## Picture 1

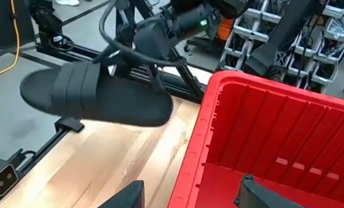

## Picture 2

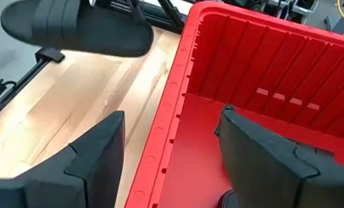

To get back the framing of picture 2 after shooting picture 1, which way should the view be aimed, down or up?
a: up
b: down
b
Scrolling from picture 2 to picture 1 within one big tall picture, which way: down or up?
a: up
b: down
a
